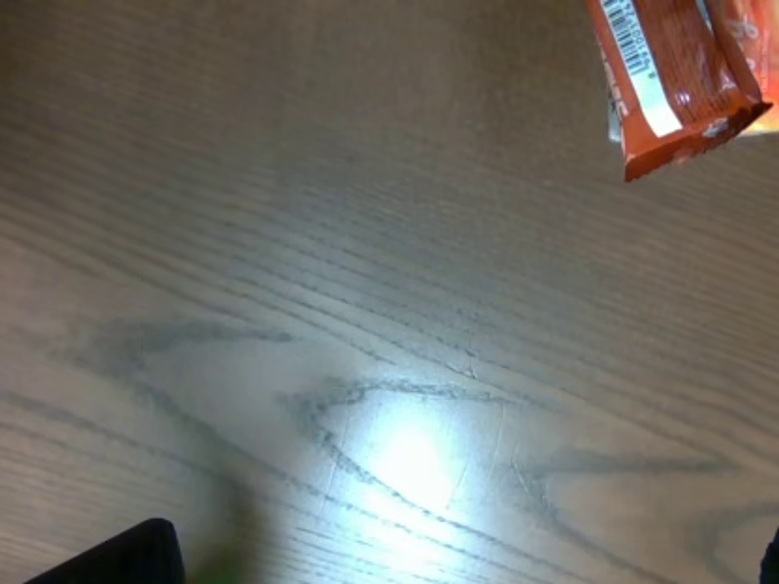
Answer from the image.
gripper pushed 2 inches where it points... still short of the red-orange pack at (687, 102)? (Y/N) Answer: Y
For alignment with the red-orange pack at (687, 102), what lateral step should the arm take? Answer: For the red-orange pack at (687, 102): 2.9 inches right.
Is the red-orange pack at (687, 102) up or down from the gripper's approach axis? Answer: Go up.
